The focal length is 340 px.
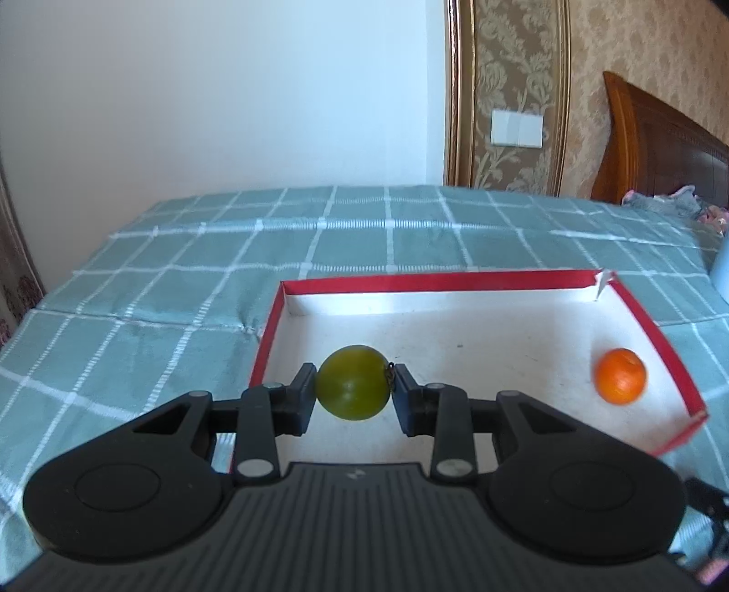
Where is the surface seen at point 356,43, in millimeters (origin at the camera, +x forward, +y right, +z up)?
(636, 2, 562)

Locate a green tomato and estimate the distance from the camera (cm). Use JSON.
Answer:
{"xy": [352, 381], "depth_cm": 13.2}

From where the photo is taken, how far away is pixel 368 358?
13.9 centimetres

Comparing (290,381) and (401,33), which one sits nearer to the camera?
(290,381)

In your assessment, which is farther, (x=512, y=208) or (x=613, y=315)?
(x=512, y=208)

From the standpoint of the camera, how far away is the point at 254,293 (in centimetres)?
32.3

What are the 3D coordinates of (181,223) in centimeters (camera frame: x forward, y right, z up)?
(48.3, -27.7, 10.2)

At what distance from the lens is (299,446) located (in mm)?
185

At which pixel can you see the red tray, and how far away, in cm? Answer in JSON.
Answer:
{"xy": [510, 277], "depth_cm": 27.7}

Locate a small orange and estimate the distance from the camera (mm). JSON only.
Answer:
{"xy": [621, 376], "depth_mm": 177}

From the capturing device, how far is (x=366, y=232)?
0.43 metres

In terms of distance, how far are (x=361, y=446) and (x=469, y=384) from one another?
8.7cm

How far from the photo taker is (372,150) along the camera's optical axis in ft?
2.58

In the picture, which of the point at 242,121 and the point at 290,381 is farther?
the point at 242,121

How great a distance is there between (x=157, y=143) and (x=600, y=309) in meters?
0.89

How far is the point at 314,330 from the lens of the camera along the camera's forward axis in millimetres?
272

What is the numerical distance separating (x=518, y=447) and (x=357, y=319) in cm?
21.9

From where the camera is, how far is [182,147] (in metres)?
0.68

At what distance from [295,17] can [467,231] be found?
0.62 metres

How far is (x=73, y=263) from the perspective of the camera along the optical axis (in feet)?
2.42
